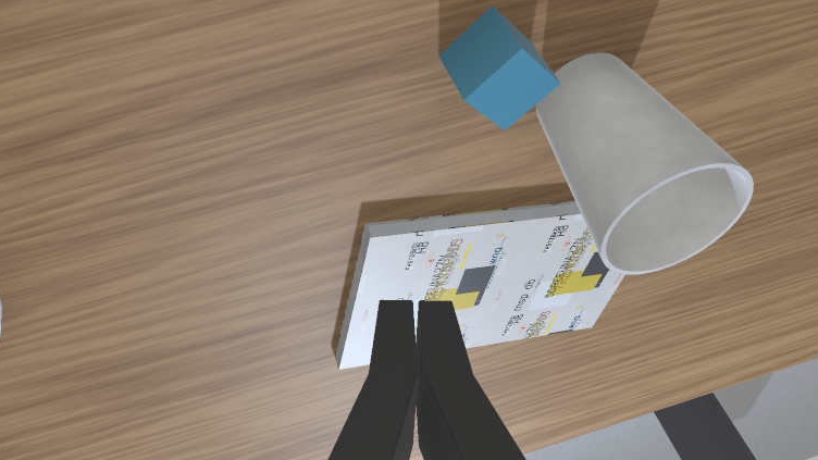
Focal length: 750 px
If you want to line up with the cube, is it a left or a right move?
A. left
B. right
B.

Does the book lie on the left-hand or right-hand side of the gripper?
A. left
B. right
B.

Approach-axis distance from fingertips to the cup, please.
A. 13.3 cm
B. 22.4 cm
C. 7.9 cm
B.

